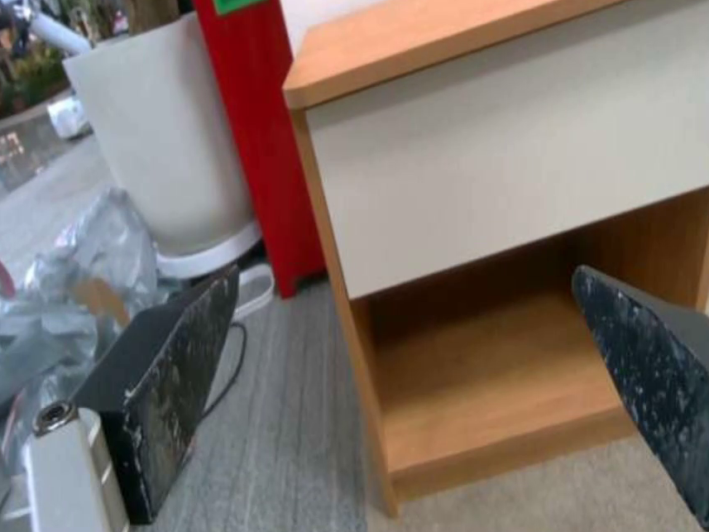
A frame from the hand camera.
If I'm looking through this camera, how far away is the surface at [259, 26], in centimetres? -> 75.4 centimetres
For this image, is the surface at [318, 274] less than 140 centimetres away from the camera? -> yes
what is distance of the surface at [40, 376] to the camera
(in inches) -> 22.6 inches
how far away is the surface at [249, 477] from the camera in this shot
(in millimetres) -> 650 millimetres
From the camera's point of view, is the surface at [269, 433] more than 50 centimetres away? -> yes
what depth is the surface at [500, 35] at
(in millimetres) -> 299 millimetres
